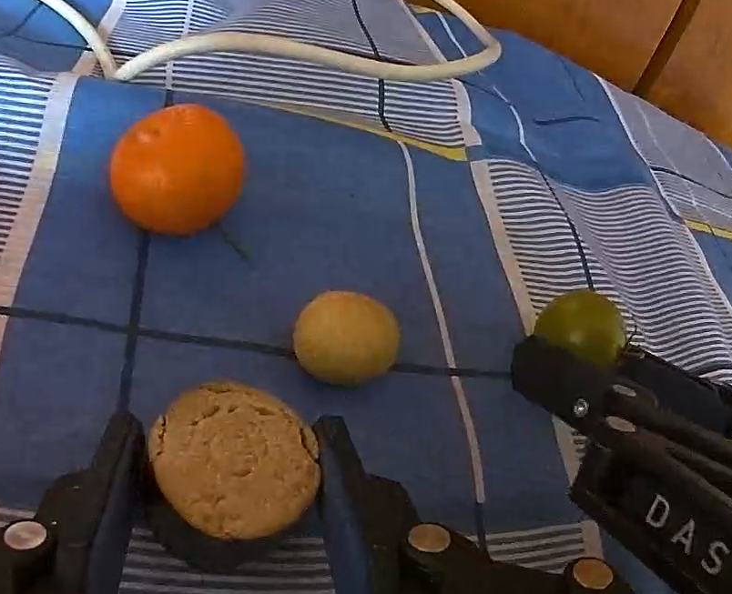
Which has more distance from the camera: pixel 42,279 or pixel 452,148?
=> Pixel 452,148.
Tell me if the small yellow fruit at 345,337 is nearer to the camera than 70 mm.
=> No.
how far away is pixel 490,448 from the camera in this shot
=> 159 mm.
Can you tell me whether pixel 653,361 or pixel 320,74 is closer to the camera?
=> Pixel 653,361.
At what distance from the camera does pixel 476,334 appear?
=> 185 mm.
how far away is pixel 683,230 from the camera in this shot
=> 302 mm.
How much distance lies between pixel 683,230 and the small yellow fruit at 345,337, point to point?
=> 263 mm.
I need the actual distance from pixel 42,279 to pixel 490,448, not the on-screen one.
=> 137 mm.
